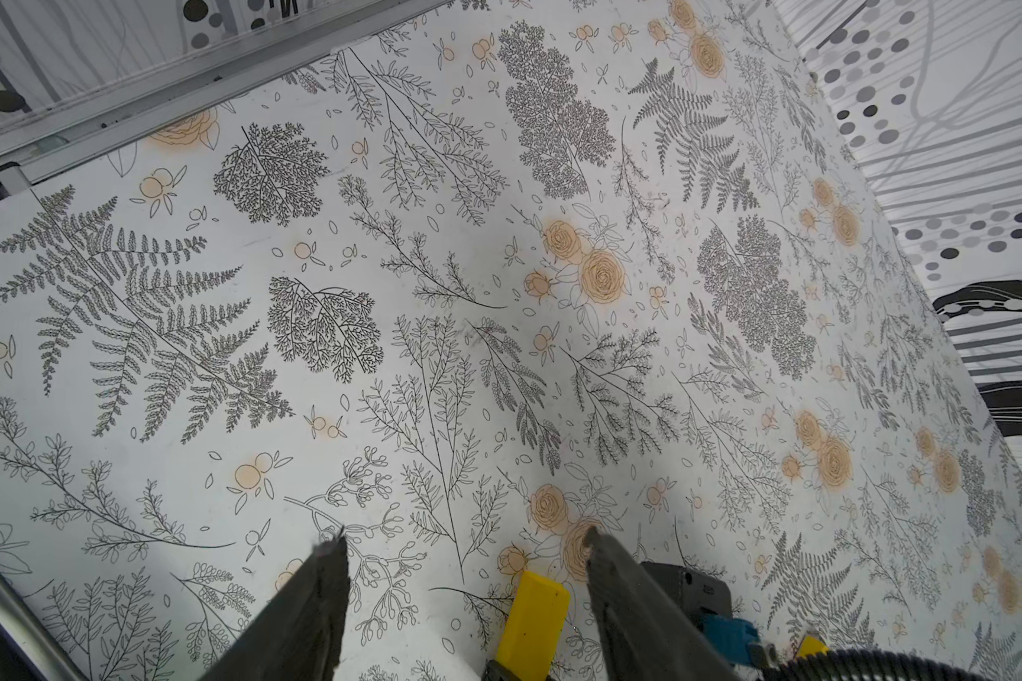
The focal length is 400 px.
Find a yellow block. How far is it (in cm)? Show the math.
Pixel: (539, 610)
Opposite edges: (507, 620), (559, 636)
Size in pixels = √((559 − 507)² + (636 − 620)²) = 54 px
Actual size ≈ 3.1 cm
Distance = focal length × actual size / size in pixels = 400 × 3.1 / 54 = 23.0 cm
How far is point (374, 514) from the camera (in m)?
0.236
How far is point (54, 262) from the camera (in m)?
0.204
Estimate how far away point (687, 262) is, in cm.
33.3
